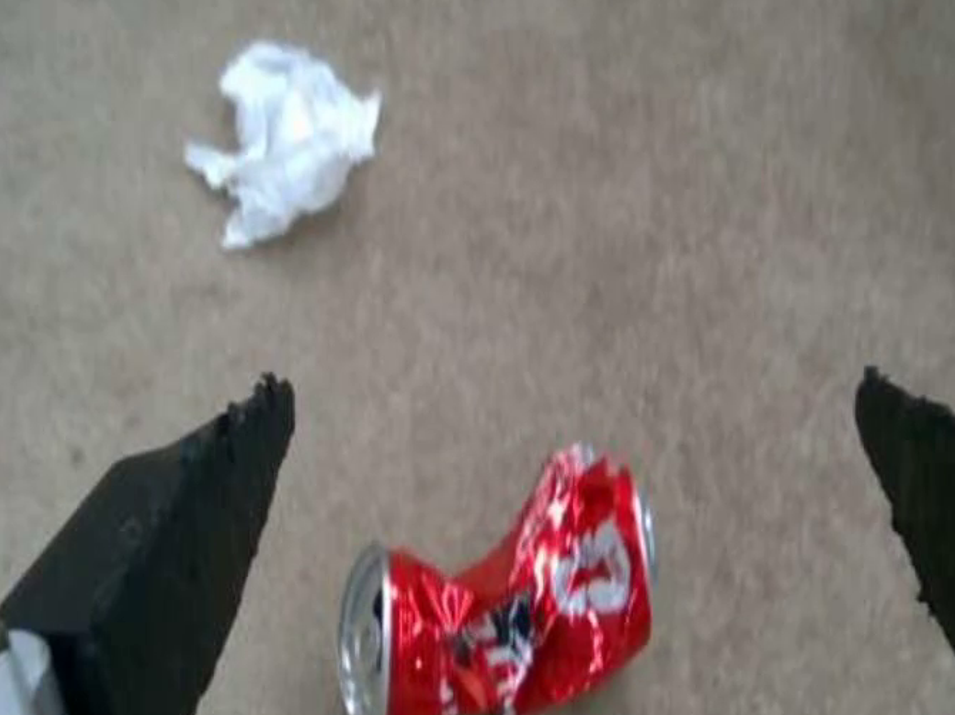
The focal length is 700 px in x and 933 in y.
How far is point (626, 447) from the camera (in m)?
0.345
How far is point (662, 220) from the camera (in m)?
0.410
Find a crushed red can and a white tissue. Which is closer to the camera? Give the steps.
Crushed red can: at (506, 607), depth ≈ 27.1 cm
White tissue: at (281, 136), depth ≈ 35.6 cm
Depths: 27.1 < 35.6
Closer to the camera: crushed red can
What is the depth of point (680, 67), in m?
0.470
